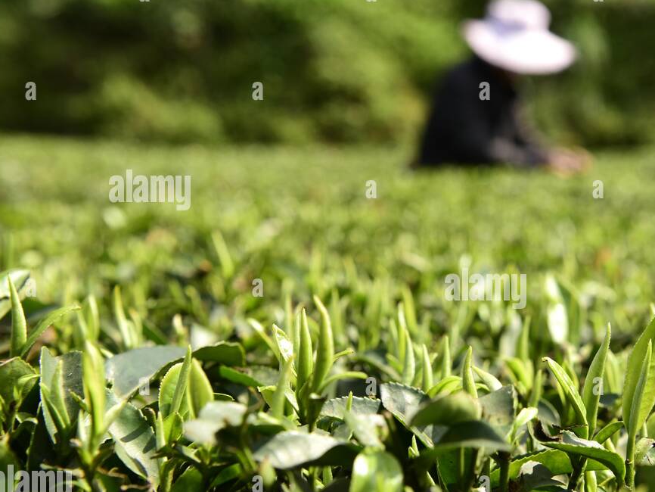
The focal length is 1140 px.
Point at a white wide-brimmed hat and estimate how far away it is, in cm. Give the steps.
Position in the image: (518, 37)
Edges: (466, 20), (573, 60)
Size in the image = √((573 - 466)² + (60 - 20)²) = 114 px
True size ≈ 36.7 cm
Depth = focal length × true size / size in the image = 1140 × 36.7 / 114 = 367.0 cm
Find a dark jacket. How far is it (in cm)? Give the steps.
Position in the image: (476, 122)
Edges: (435, 96), (544, 162)
Size in the image = √((544 - 435)² + (162 - 96)²) = 127 px
True size ≈ 39.5 cm
Depth = focal length × true size / size in the image = 1140 × 39.5 / 127 = 354.6 cm
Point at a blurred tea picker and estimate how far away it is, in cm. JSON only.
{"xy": [495, 93], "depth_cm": 365.6}
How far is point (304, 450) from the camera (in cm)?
141.8
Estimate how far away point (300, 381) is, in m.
1.473
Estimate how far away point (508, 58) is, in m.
3.500
